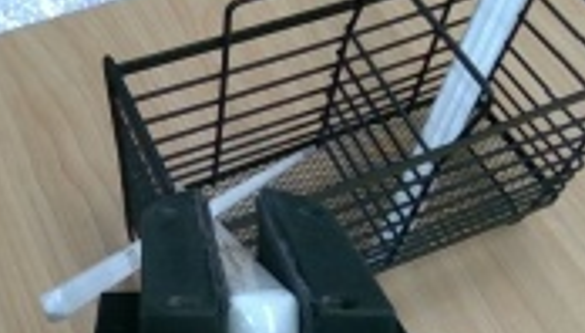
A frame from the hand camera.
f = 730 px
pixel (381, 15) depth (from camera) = 513 mm
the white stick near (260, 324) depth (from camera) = 84 mm
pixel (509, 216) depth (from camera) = 409 mm
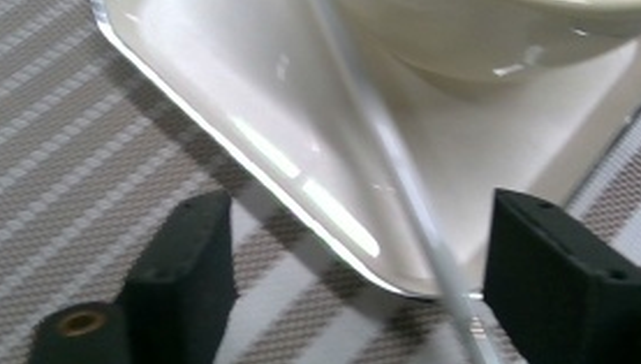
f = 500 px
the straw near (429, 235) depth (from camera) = 147 mm
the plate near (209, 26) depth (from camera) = 165 mm
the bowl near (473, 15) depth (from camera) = 107 mm
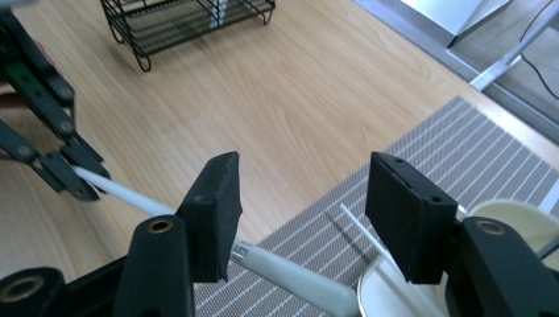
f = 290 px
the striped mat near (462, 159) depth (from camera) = 334 mm
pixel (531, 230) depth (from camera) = 225 mm
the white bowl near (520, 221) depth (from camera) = 227 mm
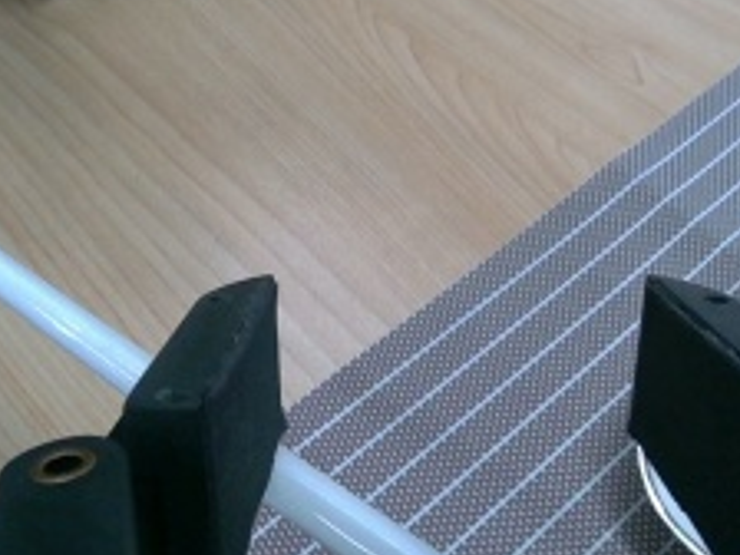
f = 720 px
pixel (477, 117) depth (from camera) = 284 mm
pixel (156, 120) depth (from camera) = 294 mm
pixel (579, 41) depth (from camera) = 305 mm
